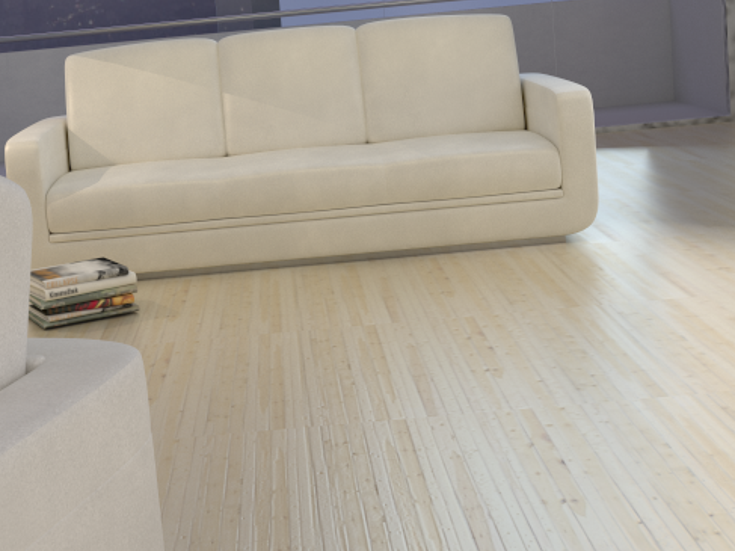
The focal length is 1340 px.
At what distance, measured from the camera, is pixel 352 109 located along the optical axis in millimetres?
5419

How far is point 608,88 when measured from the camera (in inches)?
319

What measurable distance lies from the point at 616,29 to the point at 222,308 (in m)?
4.41

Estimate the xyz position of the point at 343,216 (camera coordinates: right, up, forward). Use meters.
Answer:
(-0.09, 0.22, 4.94)

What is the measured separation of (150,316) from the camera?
14.4 ft

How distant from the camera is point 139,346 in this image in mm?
4010

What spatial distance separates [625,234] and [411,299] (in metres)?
1.14

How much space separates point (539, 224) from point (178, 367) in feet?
5.76

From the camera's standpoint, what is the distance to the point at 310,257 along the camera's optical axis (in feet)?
16.3

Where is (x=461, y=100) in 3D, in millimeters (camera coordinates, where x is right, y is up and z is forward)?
(377, 709, 5429)

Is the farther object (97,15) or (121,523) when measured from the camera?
(97,15)

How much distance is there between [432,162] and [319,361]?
1.41 m

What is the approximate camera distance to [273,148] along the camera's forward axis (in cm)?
540

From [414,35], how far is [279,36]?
55 cm

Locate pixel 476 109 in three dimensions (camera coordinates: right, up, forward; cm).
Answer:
(44, 67, 543)

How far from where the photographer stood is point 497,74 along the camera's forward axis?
5.45 m

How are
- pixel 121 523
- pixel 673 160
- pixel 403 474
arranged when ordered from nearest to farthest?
pixel 121 523 → pixel 403 474 → pixel 673 160

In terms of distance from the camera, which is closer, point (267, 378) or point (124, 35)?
point (267, 378)

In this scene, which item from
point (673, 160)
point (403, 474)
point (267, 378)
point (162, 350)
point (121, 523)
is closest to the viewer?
point (121, 523)

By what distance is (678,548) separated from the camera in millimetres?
2416

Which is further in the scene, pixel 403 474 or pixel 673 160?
pixel 673 160

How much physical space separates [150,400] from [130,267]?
1.53 meters

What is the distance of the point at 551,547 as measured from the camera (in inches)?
96.5
